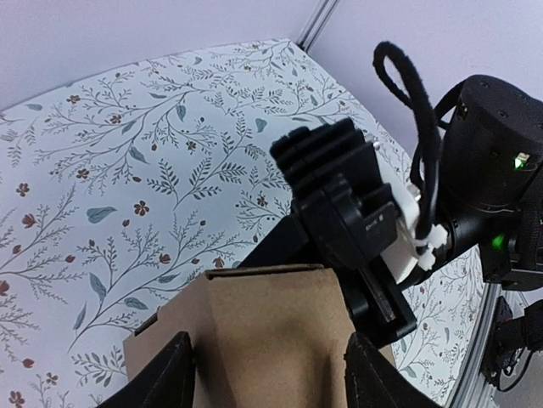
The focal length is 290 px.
Measure how far the box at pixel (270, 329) is from the gripper's fingertips. Tell me briefly.
About 0.8 cm straight-line.
